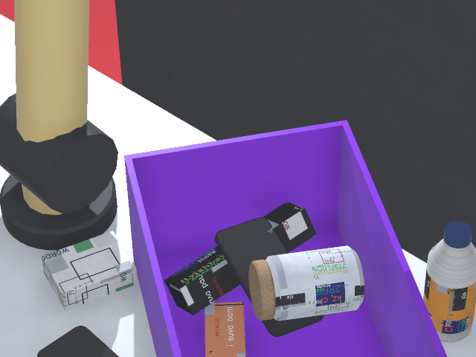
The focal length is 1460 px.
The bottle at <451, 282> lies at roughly 1.59 meters from the camera.
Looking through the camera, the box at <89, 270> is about 1.71 meters away.
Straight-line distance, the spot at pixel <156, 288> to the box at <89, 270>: 0.22 meters.
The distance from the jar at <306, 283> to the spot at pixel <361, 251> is 0.16 meters.
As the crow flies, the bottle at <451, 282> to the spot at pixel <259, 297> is 0.21 meters.
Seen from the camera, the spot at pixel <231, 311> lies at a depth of 1.64 meters.
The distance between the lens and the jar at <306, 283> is 1.55 meters.
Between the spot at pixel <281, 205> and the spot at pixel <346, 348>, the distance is 0.19 meters.
